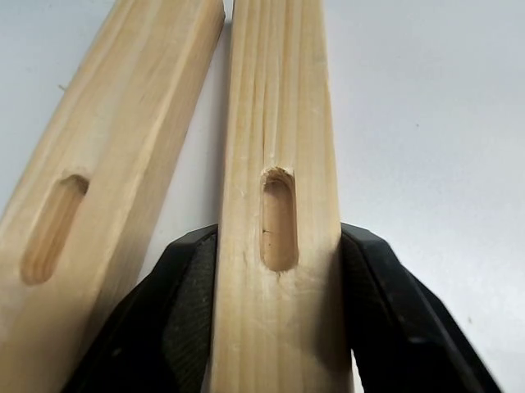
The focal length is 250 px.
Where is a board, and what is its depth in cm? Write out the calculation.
Position in the image: (279, 147)
Edge pixels: (222, 196), (337, 196)
Apparent size = 337 − 222 = 115 px
Physical size ≈ 4.0 cm
Depth = focal length × physical size ÷ apparent size = 250 × 4.0 ÷ 115 = 8.7 cm
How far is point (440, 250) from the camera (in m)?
0.109
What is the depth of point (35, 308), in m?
0.073
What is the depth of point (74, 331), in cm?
7.1
